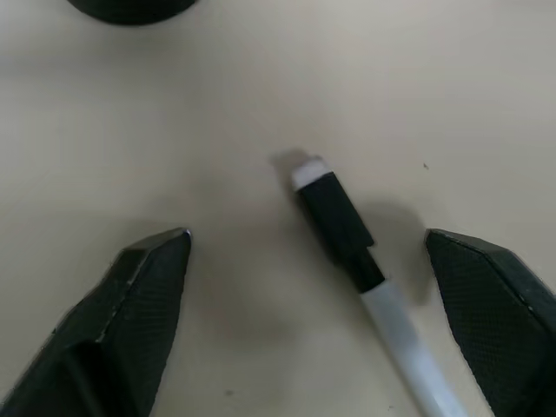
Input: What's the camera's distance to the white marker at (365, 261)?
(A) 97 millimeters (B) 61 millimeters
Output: A
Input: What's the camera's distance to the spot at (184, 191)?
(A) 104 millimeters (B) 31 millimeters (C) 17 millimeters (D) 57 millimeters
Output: A
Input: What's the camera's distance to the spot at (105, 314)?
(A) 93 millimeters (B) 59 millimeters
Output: B
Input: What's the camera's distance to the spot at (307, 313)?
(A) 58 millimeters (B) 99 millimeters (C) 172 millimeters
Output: B
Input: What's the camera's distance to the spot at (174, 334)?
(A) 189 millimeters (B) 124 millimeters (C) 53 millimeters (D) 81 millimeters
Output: D
